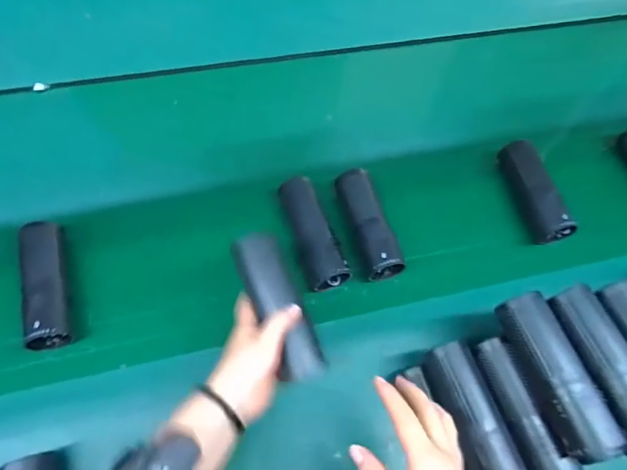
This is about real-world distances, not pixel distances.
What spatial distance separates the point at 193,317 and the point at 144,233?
14.3cm

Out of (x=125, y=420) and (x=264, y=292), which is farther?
(x=125, y=420)

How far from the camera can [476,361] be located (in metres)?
0.51

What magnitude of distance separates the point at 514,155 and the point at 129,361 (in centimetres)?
64.9

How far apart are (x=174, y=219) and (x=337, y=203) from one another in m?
0.24

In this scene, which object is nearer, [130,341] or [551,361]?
[551,361]

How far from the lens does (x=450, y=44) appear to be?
928mm

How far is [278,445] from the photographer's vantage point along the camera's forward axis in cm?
54.0

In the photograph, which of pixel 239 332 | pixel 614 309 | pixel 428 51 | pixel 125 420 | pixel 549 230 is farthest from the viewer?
pixel 428 51

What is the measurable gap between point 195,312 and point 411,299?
0.31 m

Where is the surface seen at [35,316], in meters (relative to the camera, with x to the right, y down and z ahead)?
(-0.341, 0.100, 0.547)

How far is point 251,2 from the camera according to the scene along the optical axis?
1.01 m

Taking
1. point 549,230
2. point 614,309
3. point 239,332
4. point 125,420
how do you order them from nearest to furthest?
1. point 239,332
2. point 614,309
3. point 125,420
4. point 549,230

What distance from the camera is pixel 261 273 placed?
0.49 m

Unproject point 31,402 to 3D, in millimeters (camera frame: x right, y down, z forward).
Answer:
(-346, 206, 549)

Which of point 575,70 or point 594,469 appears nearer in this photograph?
point 594,469

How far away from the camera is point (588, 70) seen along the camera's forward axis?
3.419ft

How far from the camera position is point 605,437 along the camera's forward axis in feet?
1.41

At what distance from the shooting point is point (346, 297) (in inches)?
25.75

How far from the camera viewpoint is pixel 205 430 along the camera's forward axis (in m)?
0.39

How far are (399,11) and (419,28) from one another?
0.216 feet

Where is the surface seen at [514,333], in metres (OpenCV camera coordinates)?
(0.222, 0.109, 0.494)

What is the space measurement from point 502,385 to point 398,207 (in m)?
0.30
